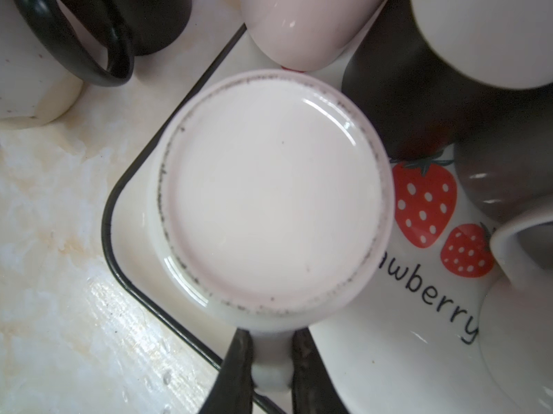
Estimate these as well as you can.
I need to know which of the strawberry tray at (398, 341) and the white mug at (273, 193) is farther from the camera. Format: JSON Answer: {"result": "strawberry tray"}
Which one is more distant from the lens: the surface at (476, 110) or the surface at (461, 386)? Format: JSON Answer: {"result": "surface at (461, 386)"}
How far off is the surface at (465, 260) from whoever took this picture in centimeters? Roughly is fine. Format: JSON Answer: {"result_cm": 15}
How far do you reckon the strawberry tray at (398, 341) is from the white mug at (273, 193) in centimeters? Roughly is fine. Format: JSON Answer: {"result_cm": 14}
